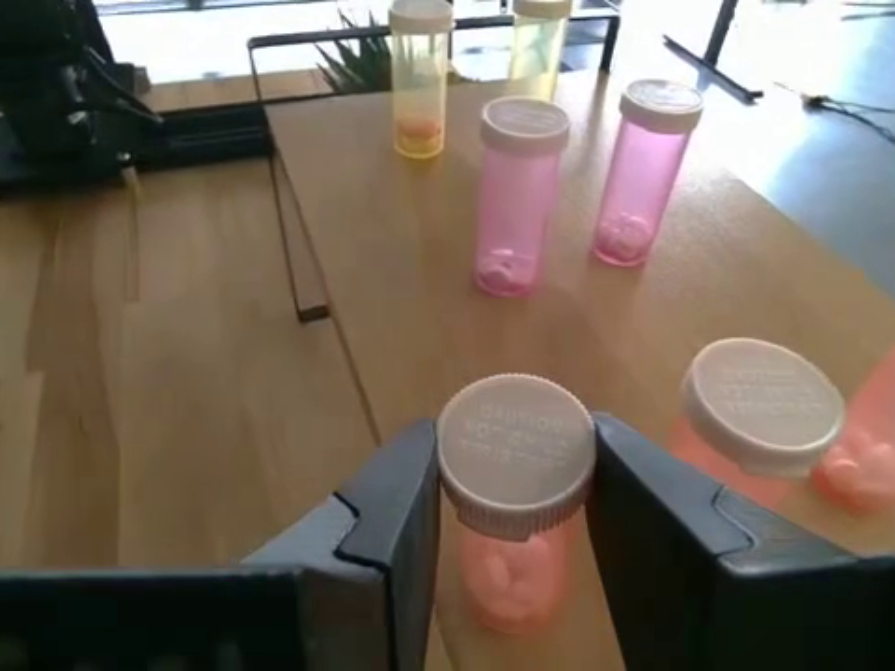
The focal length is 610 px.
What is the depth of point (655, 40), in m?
3.173
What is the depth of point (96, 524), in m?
0.298
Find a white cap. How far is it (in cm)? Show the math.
Position in the image: (515, 457)
Endpoints: (516, 373), (516, 541)
Size in pixels = 541 - 373 = 168 px
Actual size ≈ 2.8 cm
Distance from the camera = focal length × actual size / size in pixels = 610 × 2.8 / 168 = 10.2 cm
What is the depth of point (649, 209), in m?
0.214
